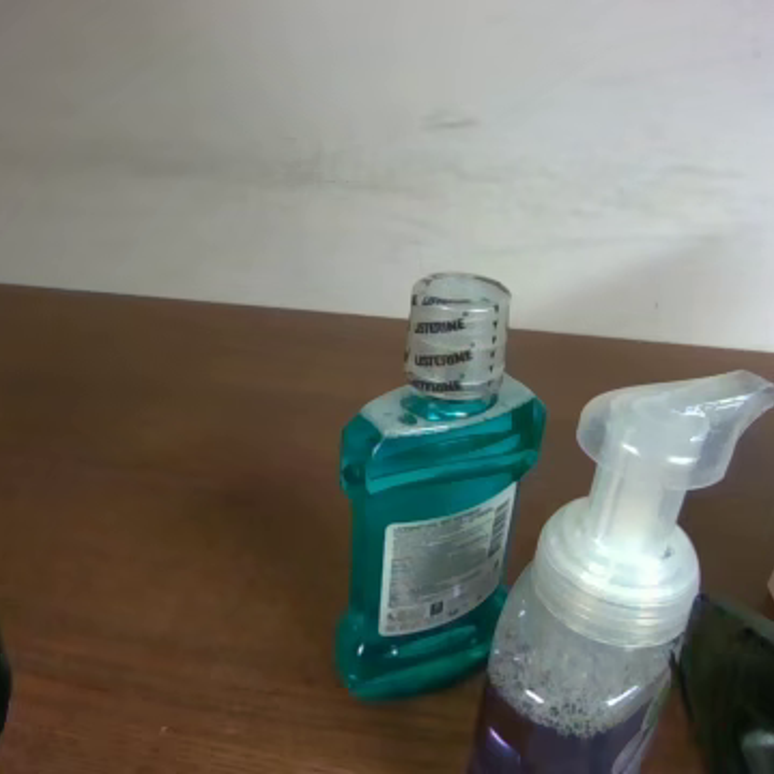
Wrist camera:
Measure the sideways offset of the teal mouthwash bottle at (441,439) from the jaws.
right by 3.0 centimeters
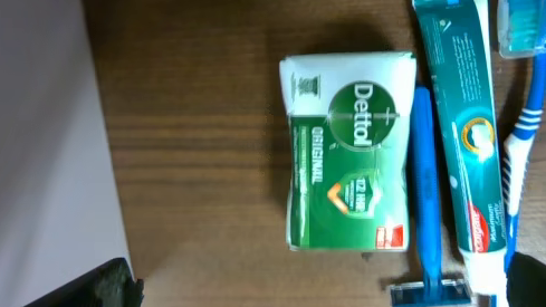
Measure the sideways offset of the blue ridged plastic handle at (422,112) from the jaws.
right by 5.2 centimeters
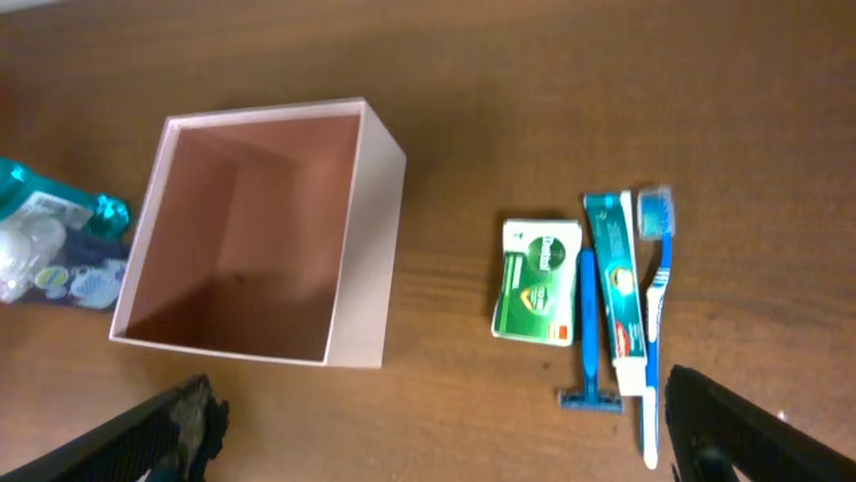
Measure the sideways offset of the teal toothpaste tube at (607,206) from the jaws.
right by 13.7 centimeters
